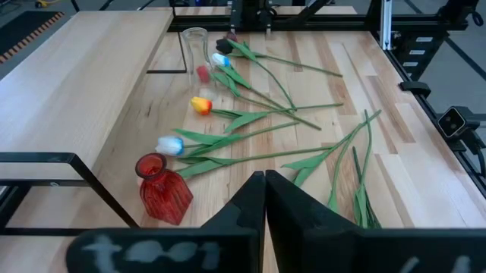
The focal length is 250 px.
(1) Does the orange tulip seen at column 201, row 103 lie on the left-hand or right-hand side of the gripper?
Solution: Left
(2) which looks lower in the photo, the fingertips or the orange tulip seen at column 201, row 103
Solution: The fingertips
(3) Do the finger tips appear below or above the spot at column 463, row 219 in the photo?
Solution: Above
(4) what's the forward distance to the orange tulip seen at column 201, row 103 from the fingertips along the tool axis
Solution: Around 15.3 inches
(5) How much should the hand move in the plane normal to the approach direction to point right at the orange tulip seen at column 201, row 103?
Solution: Left: 3.8 inches / down: 1.8 inches
